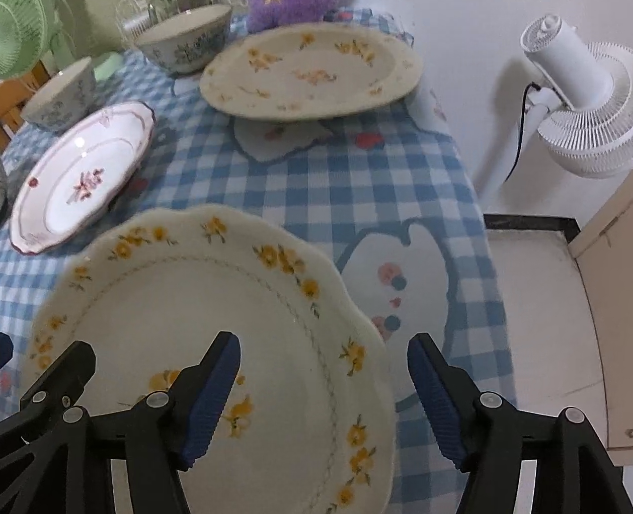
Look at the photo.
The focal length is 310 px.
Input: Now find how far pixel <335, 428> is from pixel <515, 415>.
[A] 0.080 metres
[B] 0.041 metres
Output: A
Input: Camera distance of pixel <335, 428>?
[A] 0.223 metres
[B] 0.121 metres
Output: B
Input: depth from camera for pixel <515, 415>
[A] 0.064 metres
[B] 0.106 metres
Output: A
